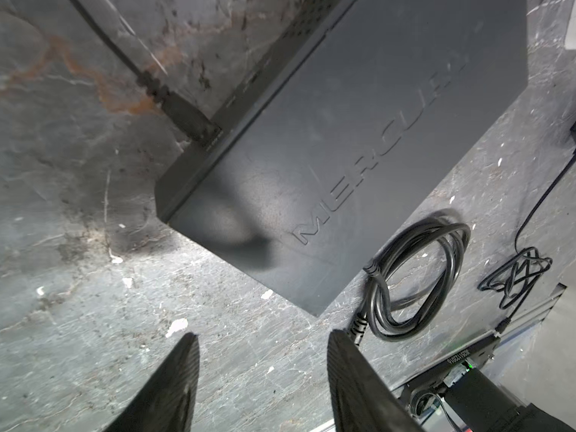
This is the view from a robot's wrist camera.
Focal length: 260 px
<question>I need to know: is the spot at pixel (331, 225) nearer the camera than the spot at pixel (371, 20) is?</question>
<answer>no</answer>
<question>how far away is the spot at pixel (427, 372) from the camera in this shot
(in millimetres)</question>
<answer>364</answer>
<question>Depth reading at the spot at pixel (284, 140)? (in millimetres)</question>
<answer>89</answer>
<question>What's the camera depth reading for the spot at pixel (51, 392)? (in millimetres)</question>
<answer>115</answer>
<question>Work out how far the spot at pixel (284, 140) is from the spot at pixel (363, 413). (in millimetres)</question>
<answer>75</answer>
